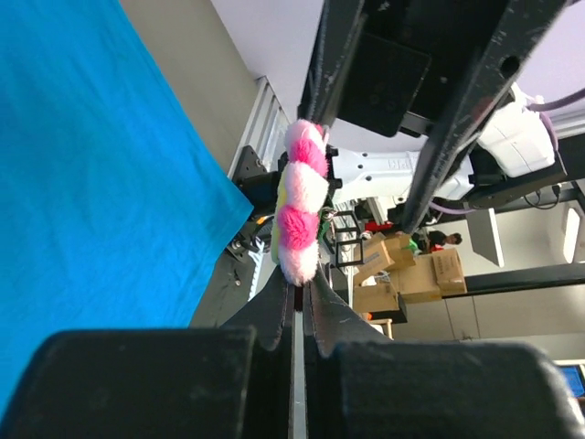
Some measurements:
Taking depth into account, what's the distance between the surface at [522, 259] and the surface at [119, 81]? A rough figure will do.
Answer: About 180 in.
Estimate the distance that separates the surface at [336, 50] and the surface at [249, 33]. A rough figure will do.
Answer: It comes to 22 in.
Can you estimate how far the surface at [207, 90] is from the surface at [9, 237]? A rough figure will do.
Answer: Looks like 14 in.
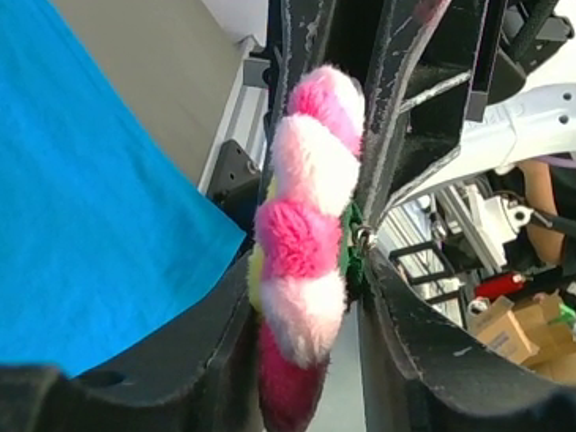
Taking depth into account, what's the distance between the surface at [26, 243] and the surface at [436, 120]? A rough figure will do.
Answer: About 10 in.
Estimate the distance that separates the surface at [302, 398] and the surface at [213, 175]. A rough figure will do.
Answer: It comes to 19 in.
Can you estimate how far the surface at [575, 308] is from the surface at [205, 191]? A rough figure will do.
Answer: Looks like 154 in.
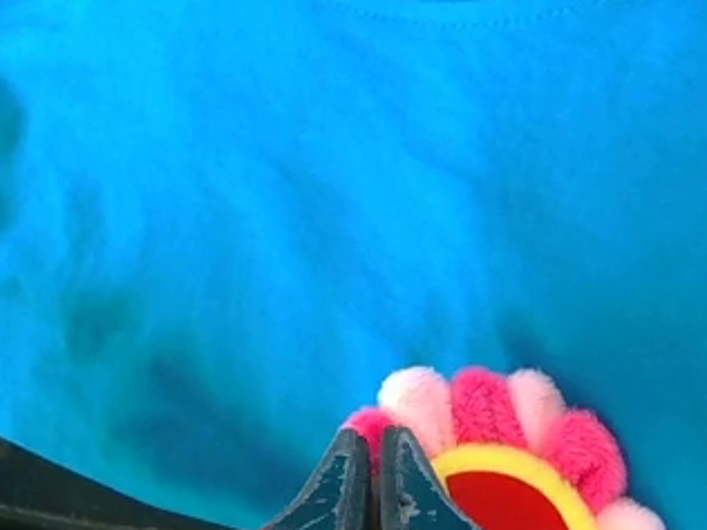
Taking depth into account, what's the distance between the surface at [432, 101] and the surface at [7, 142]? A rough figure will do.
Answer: About 6 in.
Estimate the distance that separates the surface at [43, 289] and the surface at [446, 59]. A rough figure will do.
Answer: It comes to 6 in.
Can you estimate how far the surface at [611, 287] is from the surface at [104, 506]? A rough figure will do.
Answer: Looks like 5 in.
